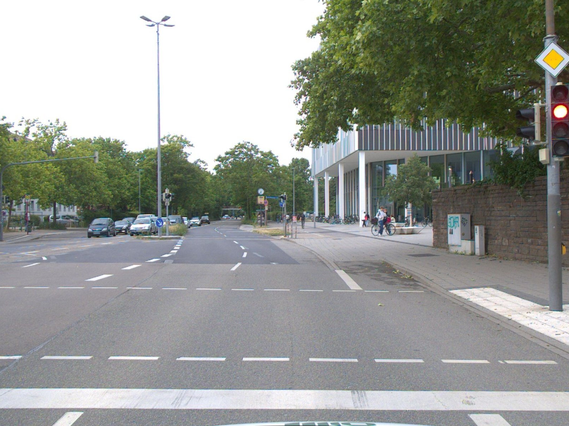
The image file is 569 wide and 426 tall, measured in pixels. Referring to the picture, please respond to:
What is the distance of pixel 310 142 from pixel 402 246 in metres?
6.71

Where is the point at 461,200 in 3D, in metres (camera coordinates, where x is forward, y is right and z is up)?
(21.14, 6.58, 0.44)

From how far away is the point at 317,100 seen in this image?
1837cm

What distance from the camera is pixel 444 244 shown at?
75.0 ft

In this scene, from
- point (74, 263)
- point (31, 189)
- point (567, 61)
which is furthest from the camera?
point (31, 189)

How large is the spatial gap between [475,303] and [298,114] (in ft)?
35.7

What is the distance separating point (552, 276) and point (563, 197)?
3.02 metres

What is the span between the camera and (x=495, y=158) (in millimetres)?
17148

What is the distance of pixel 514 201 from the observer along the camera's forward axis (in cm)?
1735

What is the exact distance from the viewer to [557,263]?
15.1m

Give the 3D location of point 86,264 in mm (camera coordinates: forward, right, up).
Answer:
(18031, -6145, -1529)

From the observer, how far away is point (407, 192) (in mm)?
46952

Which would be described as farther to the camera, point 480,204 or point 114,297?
point 480,204

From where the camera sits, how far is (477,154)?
2761 inches

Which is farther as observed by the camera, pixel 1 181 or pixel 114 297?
pixel 1 181

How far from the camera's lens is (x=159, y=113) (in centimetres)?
3985

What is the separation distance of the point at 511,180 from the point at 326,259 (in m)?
7.08

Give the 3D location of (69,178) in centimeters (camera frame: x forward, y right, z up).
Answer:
(7002, -2593, 405)

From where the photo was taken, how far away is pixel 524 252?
16.9m

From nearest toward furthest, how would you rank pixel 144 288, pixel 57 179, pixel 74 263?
pixel 144 288
pixel 74 263
pixel 57 179

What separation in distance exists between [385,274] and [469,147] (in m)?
52.4

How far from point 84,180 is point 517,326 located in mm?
66838

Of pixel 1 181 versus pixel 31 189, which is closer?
pixel 1 181
